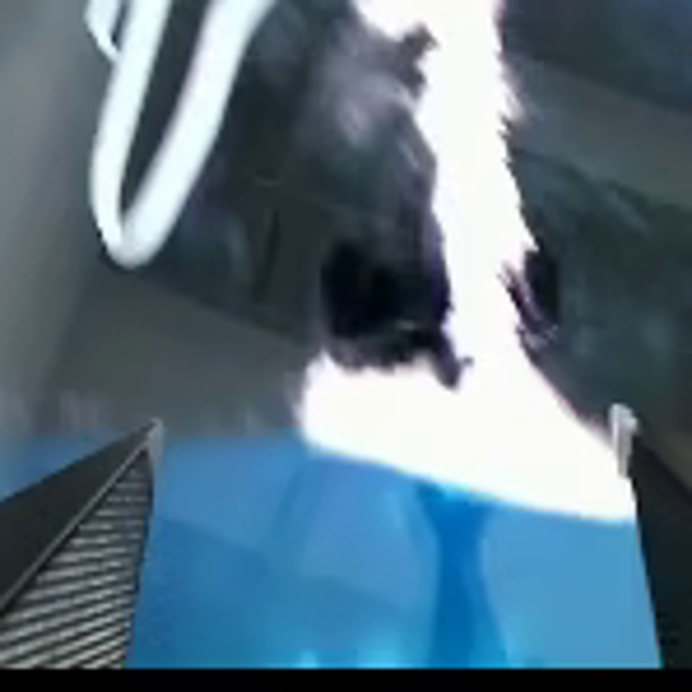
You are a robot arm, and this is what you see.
Q: Where along the depth axis is the spot at 313,596, counting from the camera?
A: roughly 39.0 cm
Q: Give the depth of the spot at 160,150 relative to the camera.
A: roughly 37.2 cm
Q: Give an estimate of the distance between the spot at 355,369 and the spot at 313,596.
A: roughly 8.2 cm
Q: what depth is the spot at 174,364 at
A: roughly 38.3 cm
Q: Checking: how far is the spot at 141,322 from my camera right now?
A: roughly 38.2 cm
